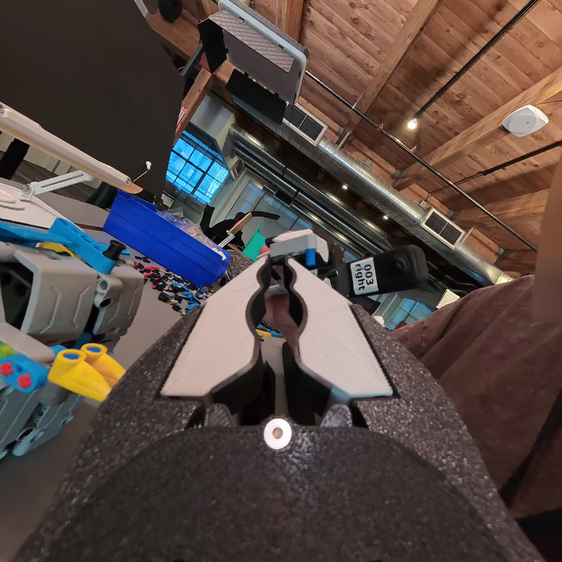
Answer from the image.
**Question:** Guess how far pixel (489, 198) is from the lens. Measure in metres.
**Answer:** Around 3.624 metres.

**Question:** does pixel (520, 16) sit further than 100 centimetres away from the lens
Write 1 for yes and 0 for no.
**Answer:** 1

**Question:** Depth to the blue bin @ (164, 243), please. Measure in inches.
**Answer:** Around 22.4 inches.

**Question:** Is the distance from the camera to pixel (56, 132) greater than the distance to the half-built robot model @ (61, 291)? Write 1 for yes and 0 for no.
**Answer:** 1

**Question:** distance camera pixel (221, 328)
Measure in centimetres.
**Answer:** Somewhere near 8.3 centimetres.

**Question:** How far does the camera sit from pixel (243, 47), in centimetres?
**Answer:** Its depth is about 71.5 centimetres.

